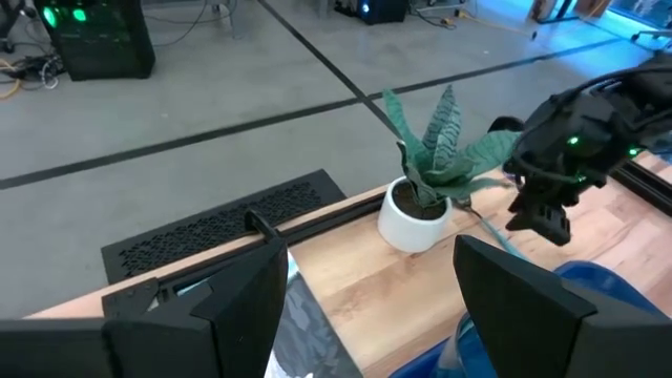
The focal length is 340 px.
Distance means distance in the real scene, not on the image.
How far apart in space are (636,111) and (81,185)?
201.3 centimetres

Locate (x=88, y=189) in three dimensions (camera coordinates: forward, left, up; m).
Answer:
(1.615, 1.202, 0.014)

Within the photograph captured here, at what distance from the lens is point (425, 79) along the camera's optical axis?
276.6 cm

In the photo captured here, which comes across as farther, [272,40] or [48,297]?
[272,40]

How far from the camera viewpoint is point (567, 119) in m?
0.368

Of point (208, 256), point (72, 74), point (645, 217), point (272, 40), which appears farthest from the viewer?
point (272, 40)

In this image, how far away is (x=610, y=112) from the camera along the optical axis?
0.353 metres

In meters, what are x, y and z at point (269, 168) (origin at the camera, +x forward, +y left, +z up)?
(1.843, 0.378, 0.129)

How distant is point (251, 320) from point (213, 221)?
842 mm

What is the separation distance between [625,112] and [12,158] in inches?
93.50

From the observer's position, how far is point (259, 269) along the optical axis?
0.079m

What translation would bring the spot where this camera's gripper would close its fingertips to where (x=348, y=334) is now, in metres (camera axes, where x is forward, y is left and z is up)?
(0.320, -0.001, -0.161)

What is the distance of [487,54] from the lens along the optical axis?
10.737ft

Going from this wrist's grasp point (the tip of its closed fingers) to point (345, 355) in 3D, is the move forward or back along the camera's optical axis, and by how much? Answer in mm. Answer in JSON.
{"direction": "forward", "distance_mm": 294}

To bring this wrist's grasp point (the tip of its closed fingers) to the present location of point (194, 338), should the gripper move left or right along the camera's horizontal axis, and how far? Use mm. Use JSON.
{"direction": "left", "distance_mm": 32}

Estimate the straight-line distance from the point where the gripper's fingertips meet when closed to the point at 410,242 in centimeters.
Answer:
41.7

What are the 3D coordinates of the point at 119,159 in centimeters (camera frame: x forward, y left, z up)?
(177.2, 115.7, 17.5)

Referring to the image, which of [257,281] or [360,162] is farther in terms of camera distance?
[360,162]

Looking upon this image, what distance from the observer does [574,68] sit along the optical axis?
328.1 centimetres

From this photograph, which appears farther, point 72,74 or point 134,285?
point 72,74

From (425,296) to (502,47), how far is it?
3.678m

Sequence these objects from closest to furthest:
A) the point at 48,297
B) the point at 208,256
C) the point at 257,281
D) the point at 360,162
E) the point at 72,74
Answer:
the point at 257,281
the point at 208,256
the point at 48,297
the point at 360,162
the point at 72,74

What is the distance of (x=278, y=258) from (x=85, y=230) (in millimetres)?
1752

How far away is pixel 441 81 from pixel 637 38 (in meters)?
3.145

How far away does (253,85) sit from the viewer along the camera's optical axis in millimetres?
2390

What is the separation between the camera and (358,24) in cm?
339.0

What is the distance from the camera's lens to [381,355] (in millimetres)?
417
